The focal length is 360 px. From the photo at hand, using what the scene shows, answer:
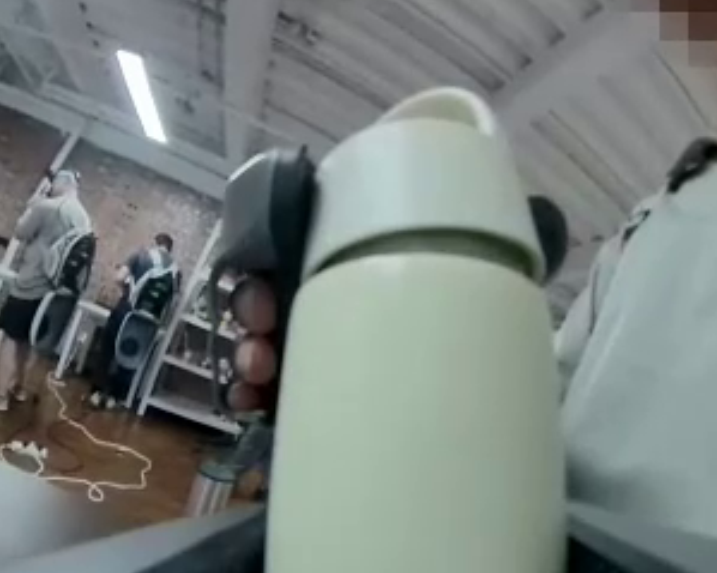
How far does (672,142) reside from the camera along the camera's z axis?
5.173 ft

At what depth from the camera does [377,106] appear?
2463 mm

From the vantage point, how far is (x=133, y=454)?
192.6 cm

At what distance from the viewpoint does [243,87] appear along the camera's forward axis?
238.2 cm

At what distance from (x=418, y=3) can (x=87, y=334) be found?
3629mm

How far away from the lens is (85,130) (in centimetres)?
317.5

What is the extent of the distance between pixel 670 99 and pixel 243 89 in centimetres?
262.6

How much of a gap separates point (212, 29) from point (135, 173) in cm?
181.2

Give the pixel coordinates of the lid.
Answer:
(432, 164)

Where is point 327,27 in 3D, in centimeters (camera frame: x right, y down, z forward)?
(-21.1, -154.1, 194.5)

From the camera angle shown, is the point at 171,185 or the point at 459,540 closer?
the point at 459,540

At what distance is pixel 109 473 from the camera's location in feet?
5.20

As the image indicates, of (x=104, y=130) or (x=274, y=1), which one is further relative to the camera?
(x=104, y=130)

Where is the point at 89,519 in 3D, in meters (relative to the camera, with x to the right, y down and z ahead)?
(-1.144, 0.917, 1.144)

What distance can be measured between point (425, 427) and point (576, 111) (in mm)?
2347

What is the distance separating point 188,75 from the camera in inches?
107.92

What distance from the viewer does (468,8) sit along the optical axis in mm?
1514

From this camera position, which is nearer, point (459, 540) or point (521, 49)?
point (459, 540)
